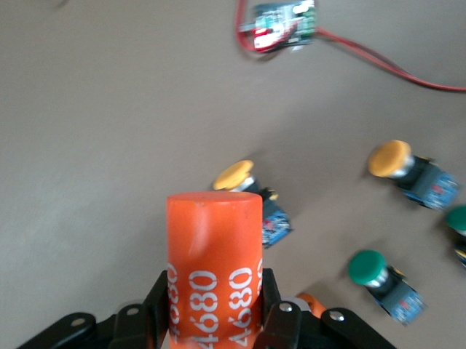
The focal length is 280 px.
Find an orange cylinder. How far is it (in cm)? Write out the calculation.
Location: (214, 227)
Endpoints: (167, 270), (261, 270)
Size in the image = 261 - 167 = 94 px
Real size ≈ 4.0 cm
Depth = focal length * real size / size in the image = 280 * 4.0 / 94 = 11.9 cm
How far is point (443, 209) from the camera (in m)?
0.300
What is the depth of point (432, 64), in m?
0.274
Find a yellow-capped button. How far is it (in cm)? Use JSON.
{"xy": [387, 159], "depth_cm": 26.4}
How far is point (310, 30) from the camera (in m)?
0.249
